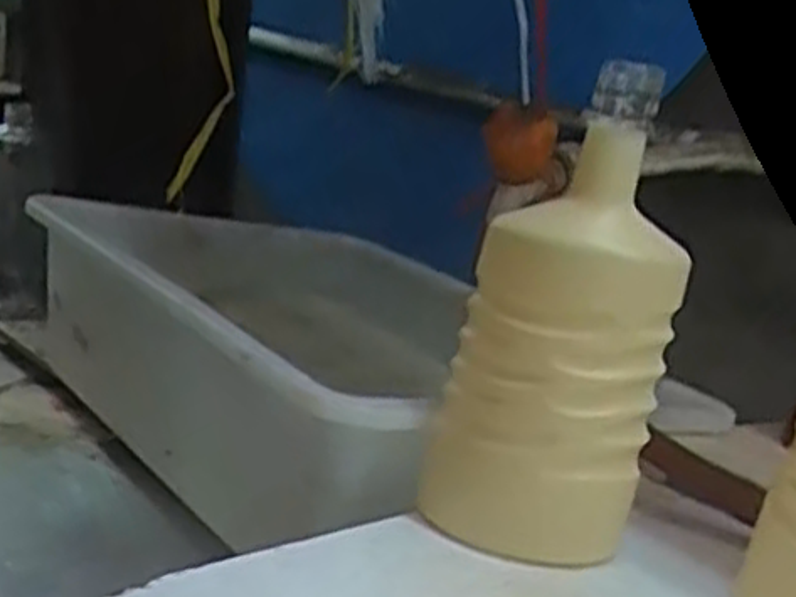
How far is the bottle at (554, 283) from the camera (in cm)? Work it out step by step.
Edges: (637, 63), (513, 561)
True size ≈ 26.8 cm
Size in pixels = √((637 − 513)² + (561 − 63)²) = 513 px
Focal length ≈ 1080 px
Depth = focal length × true size / size in pixels = 1080 × 26.8 / 513 = 56.4 cm
